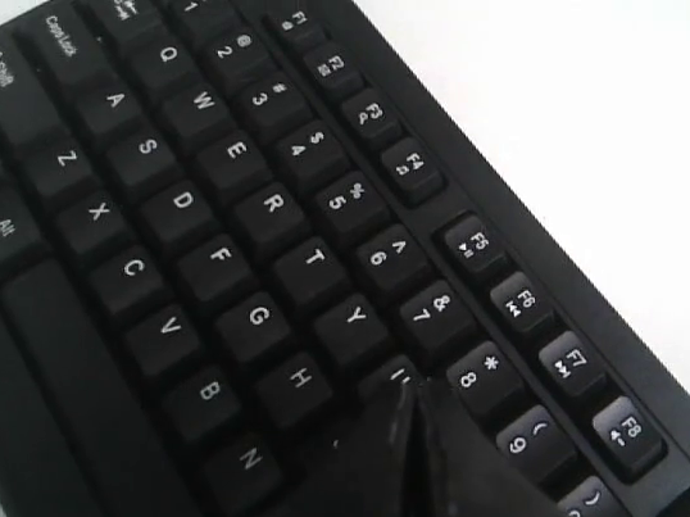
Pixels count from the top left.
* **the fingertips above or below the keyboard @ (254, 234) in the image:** below
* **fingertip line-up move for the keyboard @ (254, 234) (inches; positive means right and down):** -1.5, -1.2
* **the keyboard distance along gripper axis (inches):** 2.1
